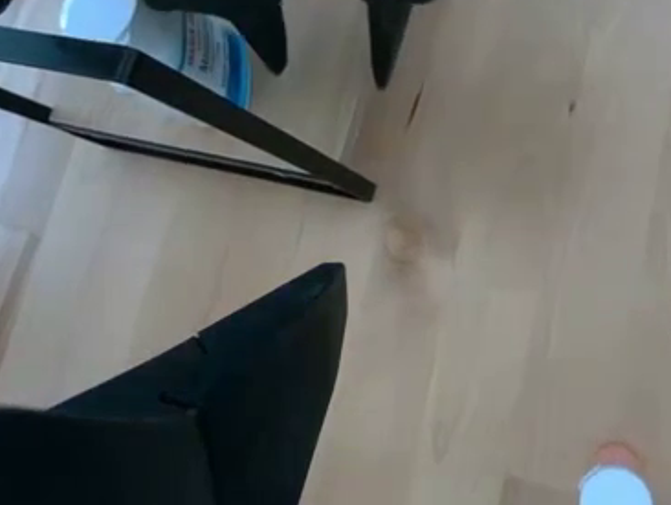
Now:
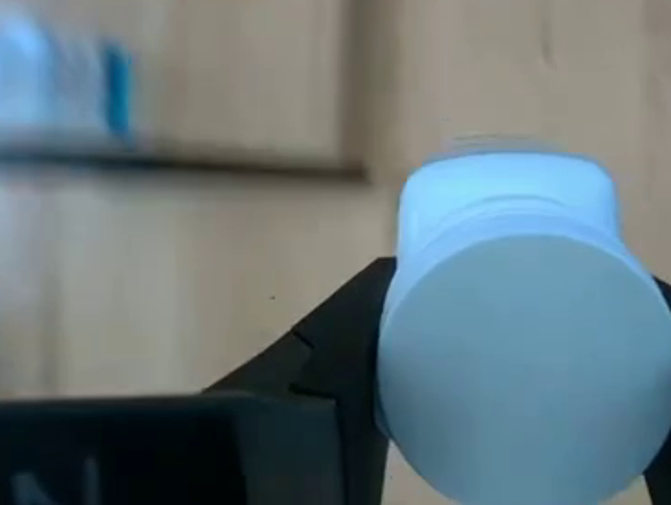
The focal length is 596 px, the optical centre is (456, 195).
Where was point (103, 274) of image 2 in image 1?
[86, 242]
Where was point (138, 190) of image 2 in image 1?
[145, 166]
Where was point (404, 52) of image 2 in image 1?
[434, 80]
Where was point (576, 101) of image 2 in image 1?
[593, 155]
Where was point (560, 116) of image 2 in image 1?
[574, 167]
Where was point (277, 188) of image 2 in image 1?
[280, 188]
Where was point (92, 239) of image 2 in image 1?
[86, 206]
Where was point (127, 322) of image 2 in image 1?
[95, 295]
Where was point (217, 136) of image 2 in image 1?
hidden
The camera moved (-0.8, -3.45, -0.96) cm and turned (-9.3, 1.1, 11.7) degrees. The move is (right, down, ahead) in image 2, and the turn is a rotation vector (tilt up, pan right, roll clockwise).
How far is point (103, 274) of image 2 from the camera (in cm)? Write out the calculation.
Match in image 1: (86, 242)
Lens distortion: small
Corrected for the turn = (86, 242) rotated by (9.3, -1.1, -11.7) degrees = (81, 221)
Shift in y = 221 - 274 = -53 px
Pixels from centre = 221 - 195 = 26 px
Depth = (focal length * move down - pixels from centre * move ahead) / shift = (596 * (-3.45) - 26 * (-0.96)) / (-53) = (-2056.2 - (-24.96)) / (-53) = -2031.24 / (-53) = 38.3 cm
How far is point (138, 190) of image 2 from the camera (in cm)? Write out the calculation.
Match in image 1: (145, 166)
Lens distortion: small
Corrected for the turn = (145, 166) rotated by (9.3, -1.1, -11.7) degrees = (117, 134)
Shift in y = 134 - 190 = -56 px
Pixels from centre = 134 - 195 = -61 px
Depth = (focal length * move down - pixels from centre * move ahead) / shift = (596 * (-3.45) - (-61) * (-0.96)) / (-56) = (-2056.2 - 58.56) / (-56) = -2114.76 / (-56) = 37.8 cm
